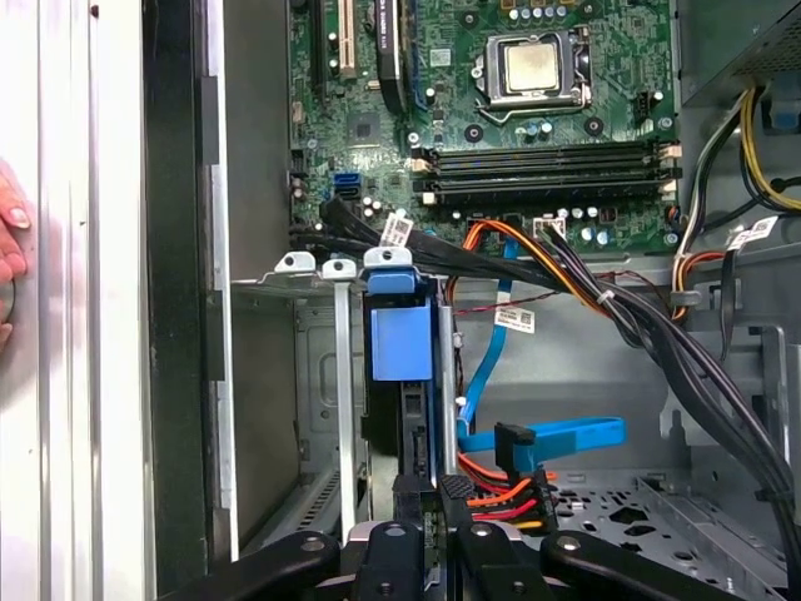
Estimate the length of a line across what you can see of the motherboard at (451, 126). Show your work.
True span ≈ 24.8 cm
Edges: (290, 126), (676, 126)
Span in pixels = 676 - 290 = 386 px
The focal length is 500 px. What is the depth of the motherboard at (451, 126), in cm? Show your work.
Depth = focal length · true span / span in pixels = 500 · 24.8 / 386 = 32.1 cm
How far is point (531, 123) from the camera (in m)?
0.32
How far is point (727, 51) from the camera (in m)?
0.27
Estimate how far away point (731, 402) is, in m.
0.21
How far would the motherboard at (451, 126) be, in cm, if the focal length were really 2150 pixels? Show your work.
Depth = focal length · true span / span in pixels = 2150 · 24.8 / 386 = 138.1 cm
